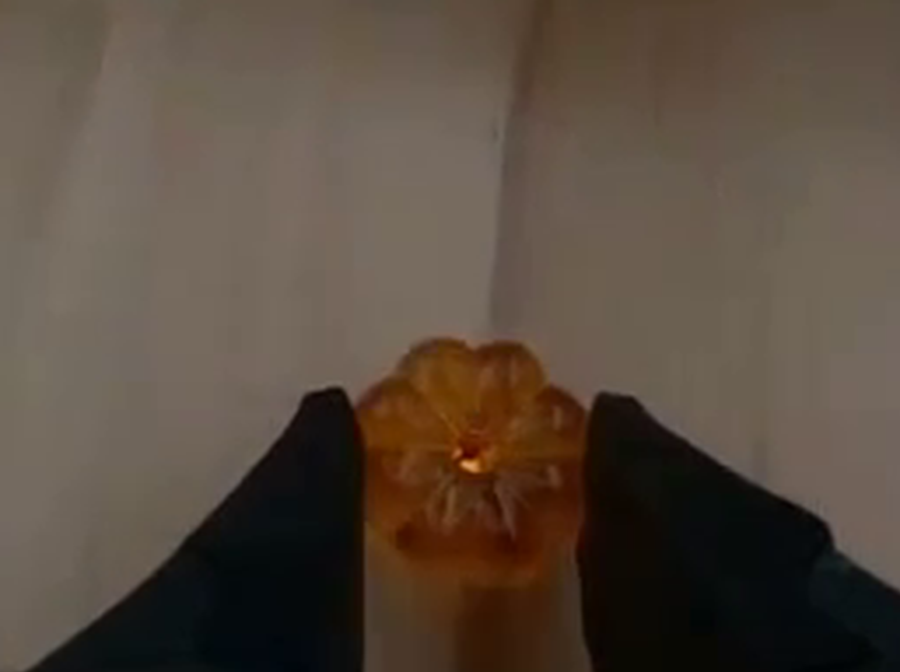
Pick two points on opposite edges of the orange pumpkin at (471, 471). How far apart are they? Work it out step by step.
Actual size: about 2.2 cm
Edge pixels: (471, 348), (471, 582)
Size in pixels = 582 - 348 = 234 px
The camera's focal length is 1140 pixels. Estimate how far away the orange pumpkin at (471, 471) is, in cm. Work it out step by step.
Distance = focal length * actual size / size in pixels = 1140 * 2.2 / 234 = 10.7 cm
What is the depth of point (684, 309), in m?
0.127
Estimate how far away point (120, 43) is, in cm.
13.0
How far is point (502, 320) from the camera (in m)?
0.125
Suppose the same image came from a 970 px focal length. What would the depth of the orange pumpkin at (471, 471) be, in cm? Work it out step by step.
Distance = focal length * actual size / size in pixels = 970 * 2.2 / 234 = 9.1 cm
